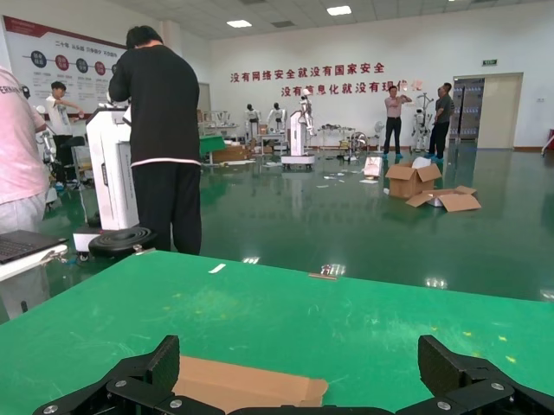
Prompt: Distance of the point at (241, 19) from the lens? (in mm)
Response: 6586 millimeters from the camera.

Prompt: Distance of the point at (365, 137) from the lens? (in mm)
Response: 6750 millimeters from the camera.

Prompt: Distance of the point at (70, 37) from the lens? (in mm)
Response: 6128 millimeters from the camera.

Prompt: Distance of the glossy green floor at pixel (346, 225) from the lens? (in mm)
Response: 3123 millimeters from the camera.

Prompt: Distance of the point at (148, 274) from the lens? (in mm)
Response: 925 millimeters from the camera.

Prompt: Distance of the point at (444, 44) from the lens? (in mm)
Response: 6140 millimeters from the camera.

